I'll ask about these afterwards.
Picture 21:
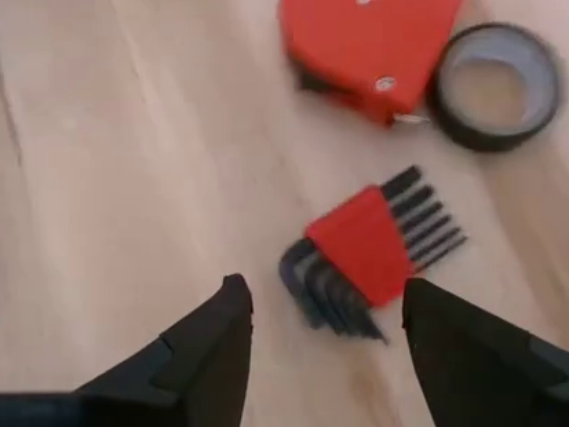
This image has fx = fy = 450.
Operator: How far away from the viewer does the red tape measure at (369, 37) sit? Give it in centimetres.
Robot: 14.7 centimetres
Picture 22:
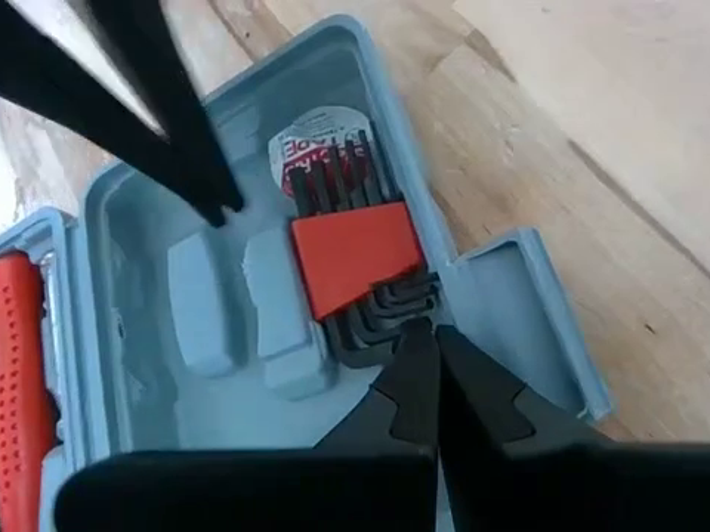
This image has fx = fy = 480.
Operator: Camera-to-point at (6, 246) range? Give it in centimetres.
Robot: 18.8 centimetres
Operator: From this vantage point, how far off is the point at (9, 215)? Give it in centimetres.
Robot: 25.2 centimetres
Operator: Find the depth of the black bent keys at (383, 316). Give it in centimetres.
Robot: 12.3 centimetres
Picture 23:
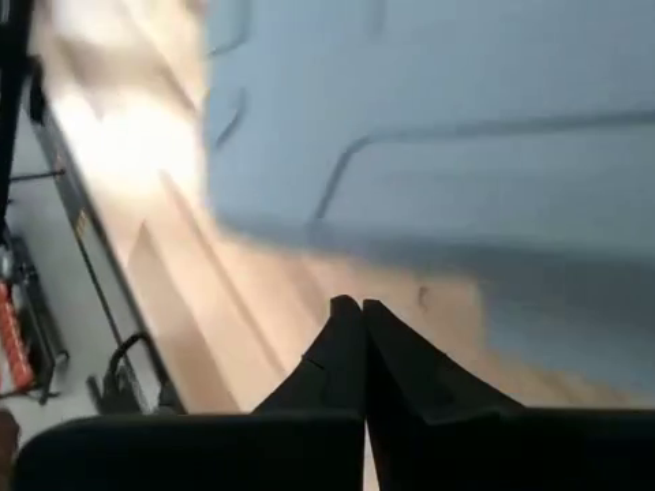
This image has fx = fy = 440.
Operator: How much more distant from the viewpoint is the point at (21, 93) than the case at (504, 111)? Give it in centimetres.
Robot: 33.4 centimetres
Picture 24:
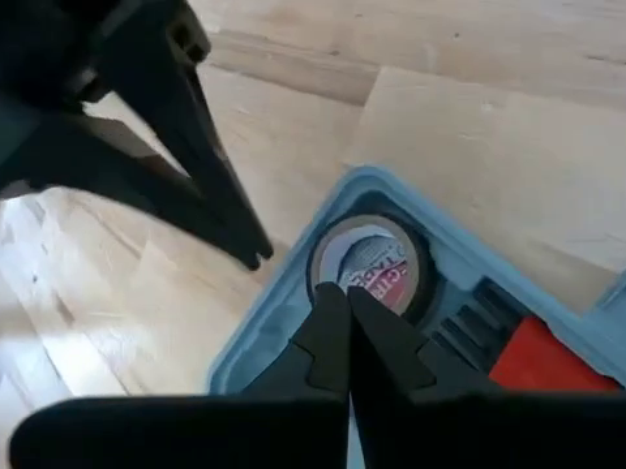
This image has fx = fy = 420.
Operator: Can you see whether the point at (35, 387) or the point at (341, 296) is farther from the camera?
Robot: The point at (35, 387)
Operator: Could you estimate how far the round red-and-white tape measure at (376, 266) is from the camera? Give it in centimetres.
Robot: 13.9 centimetres
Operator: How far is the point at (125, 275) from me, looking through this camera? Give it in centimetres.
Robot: 28.1 centimetres
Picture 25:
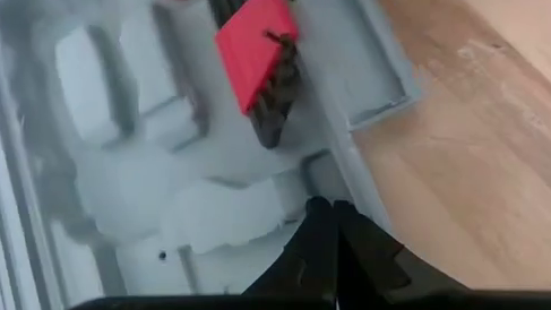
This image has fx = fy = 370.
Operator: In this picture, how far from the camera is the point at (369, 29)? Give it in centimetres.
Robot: 10.7 centimetres
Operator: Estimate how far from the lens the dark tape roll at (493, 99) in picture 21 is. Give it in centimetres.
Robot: 16.0 centimetres
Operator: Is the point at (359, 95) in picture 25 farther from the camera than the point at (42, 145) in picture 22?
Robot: Nope
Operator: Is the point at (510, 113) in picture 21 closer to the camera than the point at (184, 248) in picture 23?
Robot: Yep
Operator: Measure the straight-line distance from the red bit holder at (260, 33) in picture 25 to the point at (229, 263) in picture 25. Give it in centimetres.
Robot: 7.9 centimetres
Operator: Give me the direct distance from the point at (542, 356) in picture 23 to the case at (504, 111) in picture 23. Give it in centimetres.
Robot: 6.7 centimetres
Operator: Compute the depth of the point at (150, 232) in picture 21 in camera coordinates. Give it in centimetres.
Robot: 15.8 centimetres
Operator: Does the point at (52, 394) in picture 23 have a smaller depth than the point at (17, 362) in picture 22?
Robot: Nope
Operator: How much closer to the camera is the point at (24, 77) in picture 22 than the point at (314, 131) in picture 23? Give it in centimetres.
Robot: 7.2 centimetres
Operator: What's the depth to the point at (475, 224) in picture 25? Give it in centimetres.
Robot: 10.0 centimetres
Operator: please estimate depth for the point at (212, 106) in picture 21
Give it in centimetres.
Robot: 16.7 centimetres
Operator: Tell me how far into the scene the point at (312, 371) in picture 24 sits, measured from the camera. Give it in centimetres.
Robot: 6.4 centimetres
